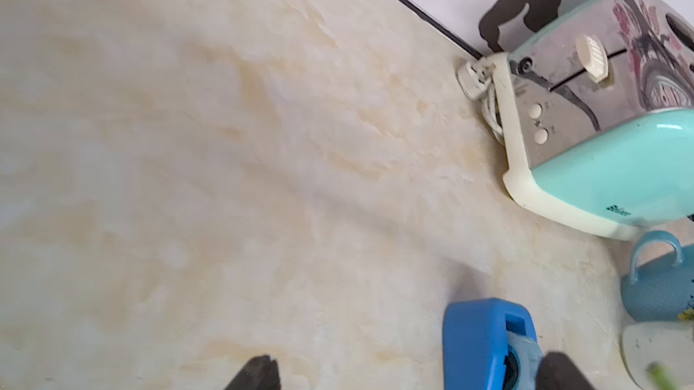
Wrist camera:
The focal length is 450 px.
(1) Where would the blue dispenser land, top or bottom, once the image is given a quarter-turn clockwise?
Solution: bottom
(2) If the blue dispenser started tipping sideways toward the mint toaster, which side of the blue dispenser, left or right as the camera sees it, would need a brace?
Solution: right
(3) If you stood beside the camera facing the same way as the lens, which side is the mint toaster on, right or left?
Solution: right
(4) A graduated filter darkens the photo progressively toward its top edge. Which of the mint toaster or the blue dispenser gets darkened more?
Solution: the mint toaster
